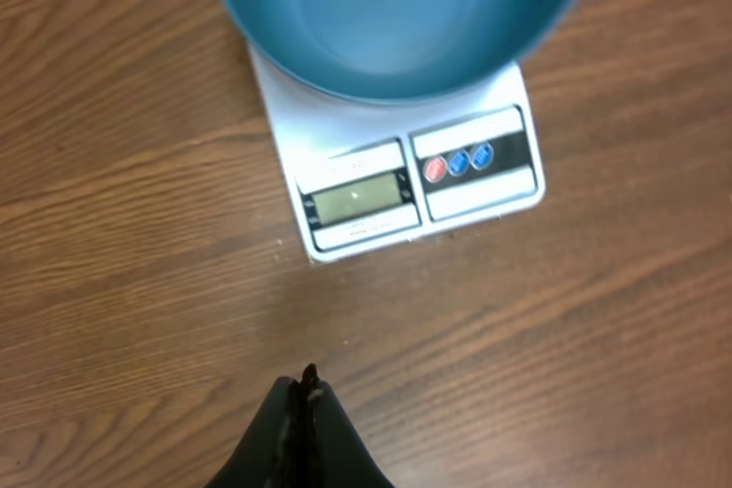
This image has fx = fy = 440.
Input: So how far away from us is the white scale in this picture?
[A] 10.6 inches
[B] 4.9 inches
Output: A
Input: Set the gripper width for the display: how wide is it in inches?
Output: 0.8 inches.
Input: real length of the display?
[A] 1.2 inches
[B] 2.0 inches
Output: B
